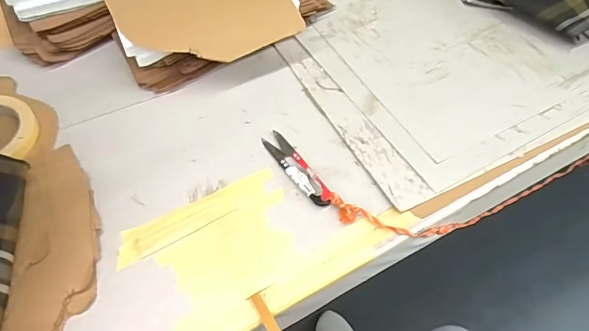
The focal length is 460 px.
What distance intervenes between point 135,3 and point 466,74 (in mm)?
384

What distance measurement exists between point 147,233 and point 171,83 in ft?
0.608

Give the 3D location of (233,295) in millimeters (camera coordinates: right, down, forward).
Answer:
(-52, 111, 393)

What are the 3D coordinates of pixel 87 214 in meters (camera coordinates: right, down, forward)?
(-0.197, 0.047, 0.438)

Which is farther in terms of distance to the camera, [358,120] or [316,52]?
[316,52]

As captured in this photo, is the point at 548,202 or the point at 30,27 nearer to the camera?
the point at 30,27

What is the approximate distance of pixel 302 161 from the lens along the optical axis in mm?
467

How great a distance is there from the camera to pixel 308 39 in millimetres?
574

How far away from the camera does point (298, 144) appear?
482mm

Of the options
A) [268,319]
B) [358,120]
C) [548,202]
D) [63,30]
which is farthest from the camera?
[548,202]

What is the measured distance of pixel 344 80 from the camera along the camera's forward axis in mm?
533

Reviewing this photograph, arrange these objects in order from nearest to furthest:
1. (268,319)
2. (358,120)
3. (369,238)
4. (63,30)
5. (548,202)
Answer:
(268,319), (369,238), (358,120), (63,30), (548,202)

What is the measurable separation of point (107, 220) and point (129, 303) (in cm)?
8.7

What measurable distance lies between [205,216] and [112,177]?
0.110 meters

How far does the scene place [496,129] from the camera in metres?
0.484

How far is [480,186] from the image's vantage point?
446 millimetres

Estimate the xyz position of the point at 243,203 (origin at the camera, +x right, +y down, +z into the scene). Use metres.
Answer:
(-0.049, 0.037, 0.444)

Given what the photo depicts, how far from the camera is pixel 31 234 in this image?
42.4 cm

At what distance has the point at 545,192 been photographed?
4.221ft

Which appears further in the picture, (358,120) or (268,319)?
(358,120)

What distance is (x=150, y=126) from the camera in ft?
1.651

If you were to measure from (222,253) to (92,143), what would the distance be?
196 millimetres

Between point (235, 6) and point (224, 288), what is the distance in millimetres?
318
